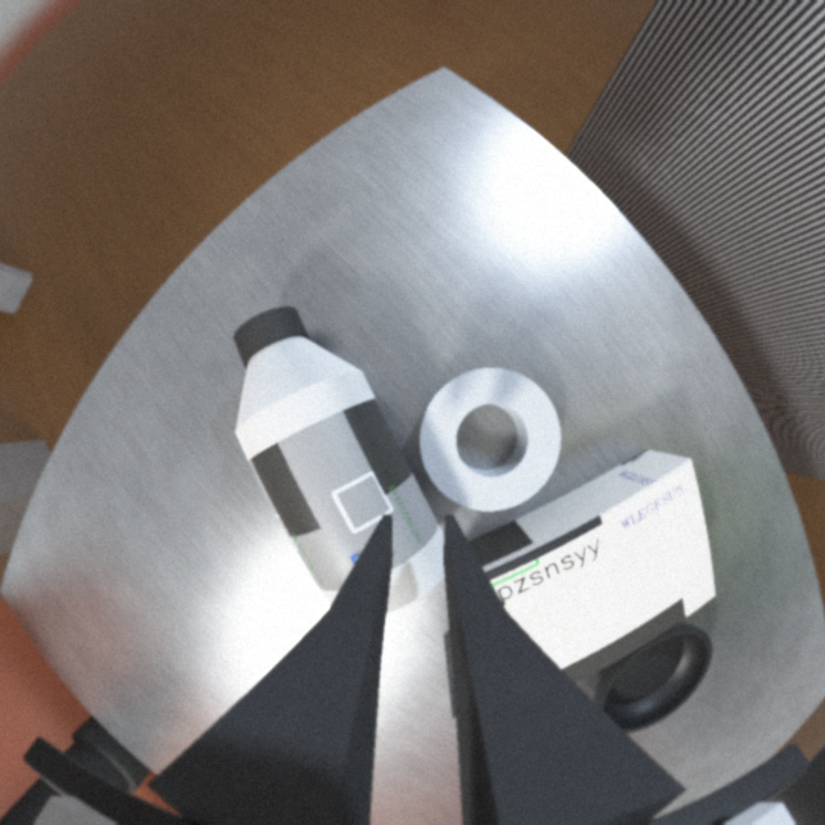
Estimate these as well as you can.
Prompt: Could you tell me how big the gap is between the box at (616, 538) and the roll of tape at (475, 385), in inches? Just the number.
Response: 0.5

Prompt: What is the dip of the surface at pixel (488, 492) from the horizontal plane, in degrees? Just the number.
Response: 0

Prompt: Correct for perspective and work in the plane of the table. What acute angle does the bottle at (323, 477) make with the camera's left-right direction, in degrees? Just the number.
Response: 64

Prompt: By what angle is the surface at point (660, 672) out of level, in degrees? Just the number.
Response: 0

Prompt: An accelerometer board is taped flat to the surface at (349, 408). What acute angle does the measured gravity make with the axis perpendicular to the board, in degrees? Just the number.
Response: 48

